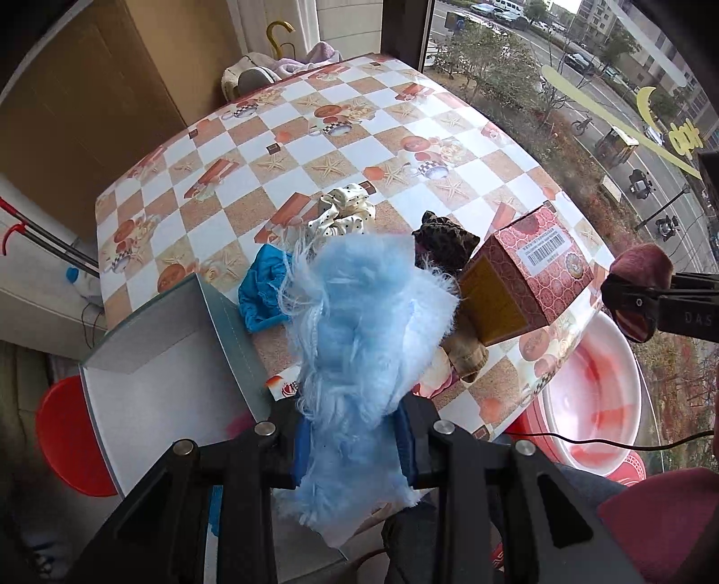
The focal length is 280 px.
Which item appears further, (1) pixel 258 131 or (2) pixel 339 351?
(1) pixel 258 131

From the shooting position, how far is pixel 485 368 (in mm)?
287

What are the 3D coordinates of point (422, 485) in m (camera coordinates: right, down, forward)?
(0.020, 0.050, 0.064)

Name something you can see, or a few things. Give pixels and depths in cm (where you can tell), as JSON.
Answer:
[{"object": "red stool", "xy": [67, 435]}, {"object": "open grey box", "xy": [179, 354], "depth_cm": 29.4}, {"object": "leopard-print scrunchie", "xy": [444, 240], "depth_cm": 25.1}]

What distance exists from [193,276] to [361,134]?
34.6 centimetres

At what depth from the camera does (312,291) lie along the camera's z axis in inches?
3.58

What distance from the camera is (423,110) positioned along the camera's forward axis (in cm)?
41.5

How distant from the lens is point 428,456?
0.069 m

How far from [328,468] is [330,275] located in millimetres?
69

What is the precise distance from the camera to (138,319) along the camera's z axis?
0.218m

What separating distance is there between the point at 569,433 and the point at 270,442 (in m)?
0.727

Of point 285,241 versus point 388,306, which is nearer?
point 388,306

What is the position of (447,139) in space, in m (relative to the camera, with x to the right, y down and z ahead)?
(0.163, -0.286, 0.391)

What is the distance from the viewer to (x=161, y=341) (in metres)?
0.274

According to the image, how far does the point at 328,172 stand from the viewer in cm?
36.8

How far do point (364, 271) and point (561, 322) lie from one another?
35.3cm

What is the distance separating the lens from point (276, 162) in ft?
1.235

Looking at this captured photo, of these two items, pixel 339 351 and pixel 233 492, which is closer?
pixel 233 492
